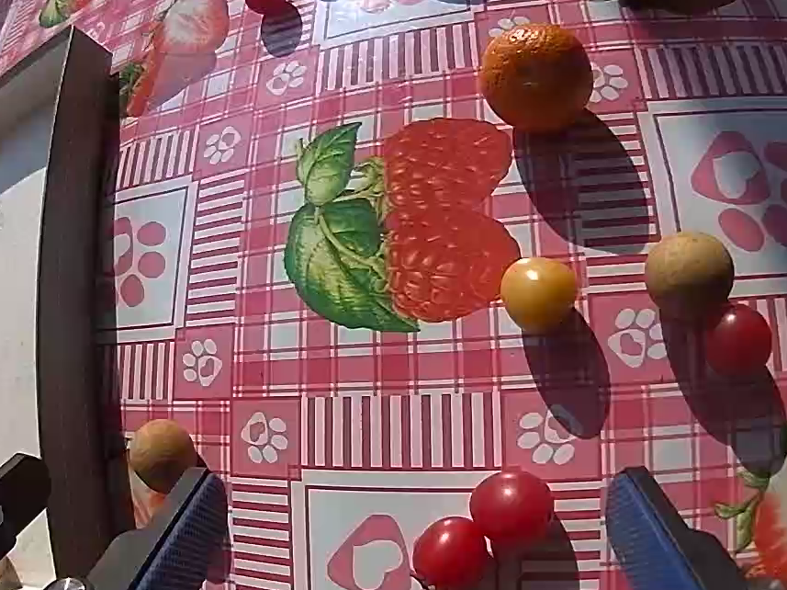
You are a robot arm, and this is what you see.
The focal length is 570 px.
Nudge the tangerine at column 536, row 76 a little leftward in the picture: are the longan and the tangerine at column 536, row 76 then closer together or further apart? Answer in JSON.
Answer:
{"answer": "further apart"}
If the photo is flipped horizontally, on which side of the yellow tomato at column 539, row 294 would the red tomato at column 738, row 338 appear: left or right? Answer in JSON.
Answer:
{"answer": "left"}
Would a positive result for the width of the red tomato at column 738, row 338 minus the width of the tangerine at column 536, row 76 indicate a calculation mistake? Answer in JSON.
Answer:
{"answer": "yes"}
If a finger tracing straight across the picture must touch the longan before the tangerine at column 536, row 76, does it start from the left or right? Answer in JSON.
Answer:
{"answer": "right"}
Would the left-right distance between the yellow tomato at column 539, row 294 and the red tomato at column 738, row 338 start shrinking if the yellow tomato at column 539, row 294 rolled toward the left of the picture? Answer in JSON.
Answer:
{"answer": "no"}
